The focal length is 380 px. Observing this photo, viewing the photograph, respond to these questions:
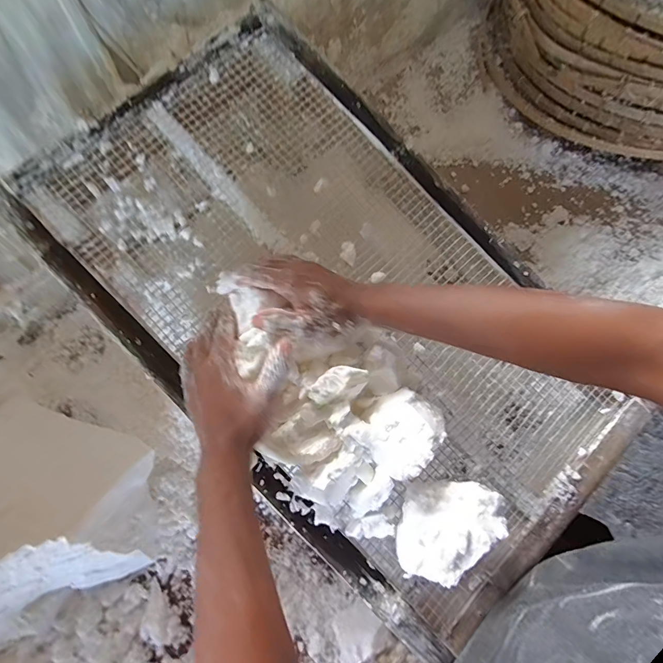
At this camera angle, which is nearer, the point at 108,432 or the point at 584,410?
the point at 584,410

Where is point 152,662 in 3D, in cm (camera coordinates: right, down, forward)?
(-25.7, 47.6, 53.5)

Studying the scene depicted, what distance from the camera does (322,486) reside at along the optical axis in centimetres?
37.9

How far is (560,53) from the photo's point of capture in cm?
71.6

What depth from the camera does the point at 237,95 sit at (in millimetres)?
500

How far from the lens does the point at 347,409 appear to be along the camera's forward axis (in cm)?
38.9

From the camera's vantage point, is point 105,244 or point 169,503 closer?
point 105,244

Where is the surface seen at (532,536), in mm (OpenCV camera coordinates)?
(233, 238, 440)

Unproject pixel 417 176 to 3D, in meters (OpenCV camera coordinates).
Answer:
(0.110, -0.200, 0.500)

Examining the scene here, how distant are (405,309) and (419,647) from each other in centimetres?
36.0

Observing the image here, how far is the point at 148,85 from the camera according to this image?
473 millimetres

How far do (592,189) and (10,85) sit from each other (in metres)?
1.012

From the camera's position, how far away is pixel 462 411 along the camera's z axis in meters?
0.471

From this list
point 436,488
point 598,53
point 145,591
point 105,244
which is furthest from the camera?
point 598,53

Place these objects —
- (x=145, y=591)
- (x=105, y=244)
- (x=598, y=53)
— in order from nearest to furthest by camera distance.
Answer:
(x=105, y=244) < (x=145, y=591) < (x=598, y=53)

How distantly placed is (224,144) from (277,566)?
0.593 meters

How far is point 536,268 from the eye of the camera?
71.6cm

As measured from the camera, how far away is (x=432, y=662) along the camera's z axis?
0.400 meters

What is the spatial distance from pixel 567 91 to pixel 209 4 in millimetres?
669

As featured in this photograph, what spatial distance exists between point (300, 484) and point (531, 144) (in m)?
0.824

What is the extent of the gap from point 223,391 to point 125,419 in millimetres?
390

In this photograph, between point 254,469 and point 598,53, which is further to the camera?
point 598,53

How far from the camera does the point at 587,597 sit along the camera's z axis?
11.45 inches
